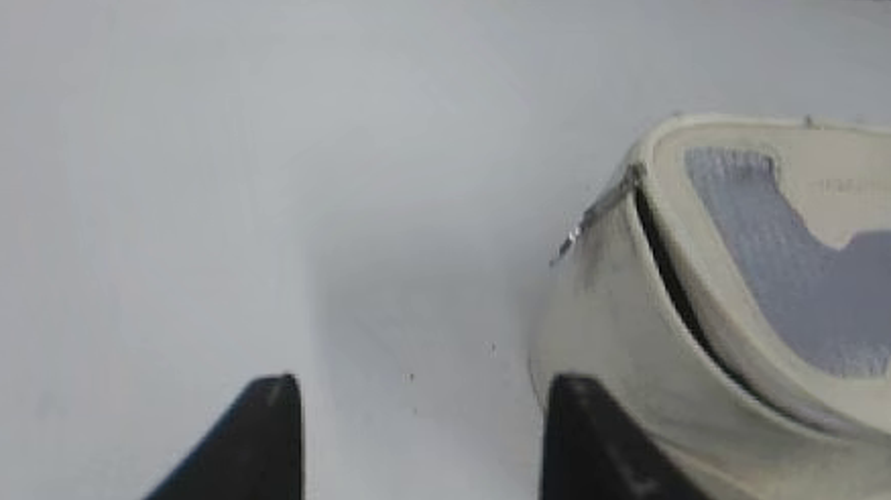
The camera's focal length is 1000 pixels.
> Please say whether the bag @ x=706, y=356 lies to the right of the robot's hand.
yep
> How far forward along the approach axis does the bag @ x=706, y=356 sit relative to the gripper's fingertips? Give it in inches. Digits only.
7.8
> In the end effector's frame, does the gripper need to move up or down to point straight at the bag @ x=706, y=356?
down
